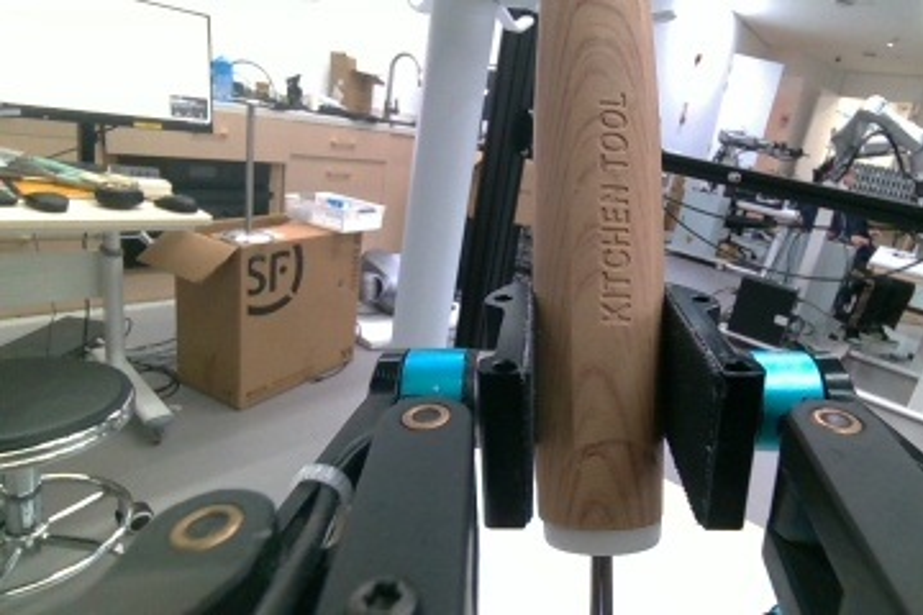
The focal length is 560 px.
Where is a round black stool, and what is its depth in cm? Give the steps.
Location: (65, 395)
Edge pixels: (74, 360), (74, 575)
Size in the image = 575 − 360 = 215 px
Real size ≈ 39.7 cm
Distance = focal length × real size ÷ size in the image = 560 × 39.7 ÷ 215 = 103.4 cm
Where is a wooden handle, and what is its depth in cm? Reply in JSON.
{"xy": [598, 262], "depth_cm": 8.1}
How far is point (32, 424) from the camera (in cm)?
86.7
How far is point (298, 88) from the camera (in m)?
2.69
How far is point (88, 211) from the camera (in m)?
1.24
